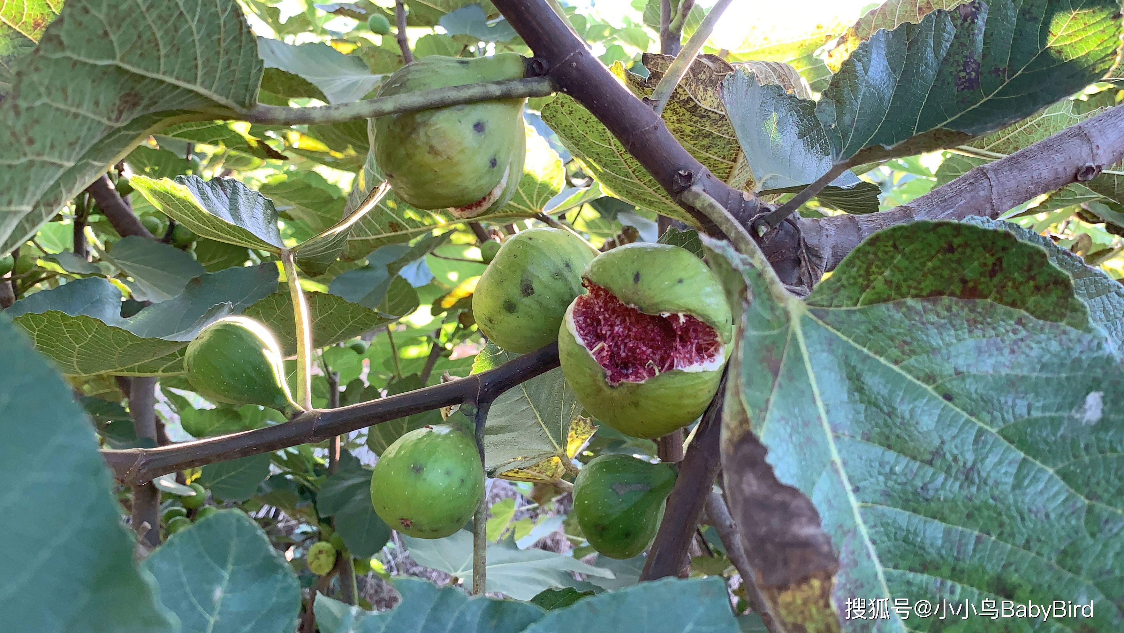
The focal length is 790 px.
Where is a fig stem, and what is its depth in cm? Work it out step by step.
Location: (395, 104)
Opposite edges: (216, 117), (553, 83)
Span in the image = √((553 - 216)² + (117 - 83)²) = 339 px
Actual span ≈ 8.4 cm
Depth = focal length × actual span / span in the image = 790 × 8.4 / 339 = 19.6 cm
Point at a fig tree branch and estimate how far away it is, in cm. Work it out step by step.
Location: (327, 421)
Opposite edges: (115, 472), (557, 364)
Span in the image = √((557 - 115)² + (472 - 364)²) = 455 px
Actual span ≈ 13.7 cm
Depth = focal length × actual span / span in the image = 790 × 13.7 / 455 = 23.8 cm
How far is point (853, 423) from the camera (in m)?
0.183
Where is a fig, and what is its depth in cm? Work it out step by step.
Location: (646, 338)
Opposite edges: (631, 433), (662, 246)
Span in the image = √((662 - 631)² + (433 - 246)²) = 190 px
Actual span ≈ 5.4 cm
Depth = focal length × actual span / span in the image = 790 × 5.4 / 190 = 22.5 cm
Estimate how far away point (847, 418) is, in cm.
18.4
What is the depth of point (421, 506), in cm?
24.4
